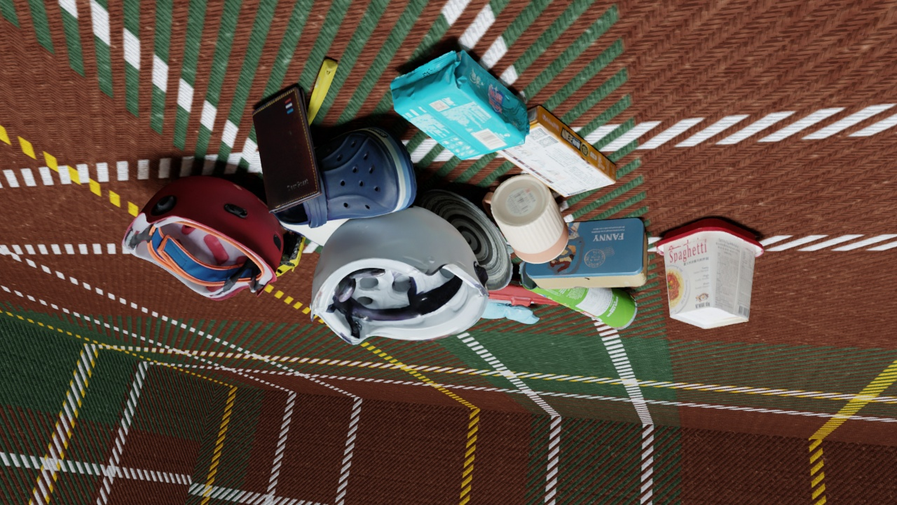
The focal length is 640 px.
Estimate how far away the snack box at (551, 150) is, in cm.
74.5
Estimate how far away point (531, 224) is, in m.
0.817
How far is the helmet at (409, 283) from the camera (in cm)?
88.0
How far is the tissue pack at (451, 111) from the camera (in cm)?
65.8
